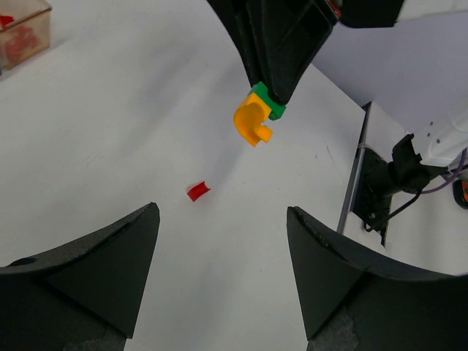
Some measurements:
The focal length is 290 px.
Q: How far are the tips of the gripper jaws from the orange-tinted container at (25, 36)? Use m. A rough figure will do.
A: Roughly 0.37 m.
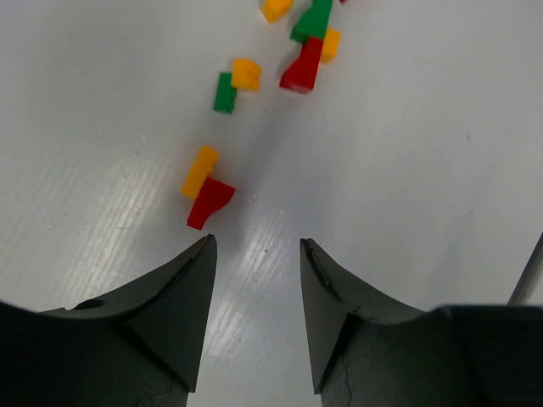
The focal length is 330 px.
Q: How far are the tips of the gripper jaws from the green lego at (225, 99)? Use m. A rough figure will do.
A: Roughly 0.10 m.
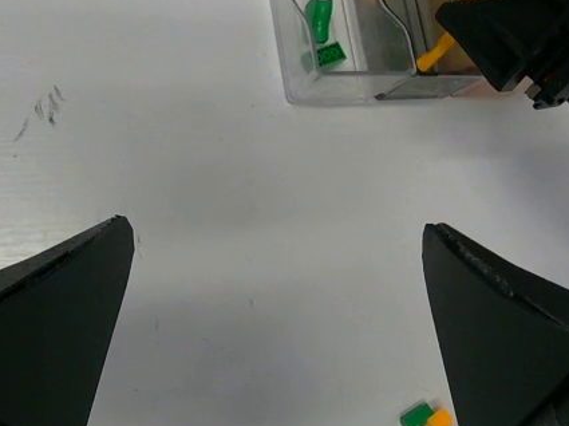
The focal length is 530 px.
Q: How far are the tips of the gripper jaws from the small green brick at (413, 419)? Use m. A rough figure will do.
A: Roughly 0.30 m.
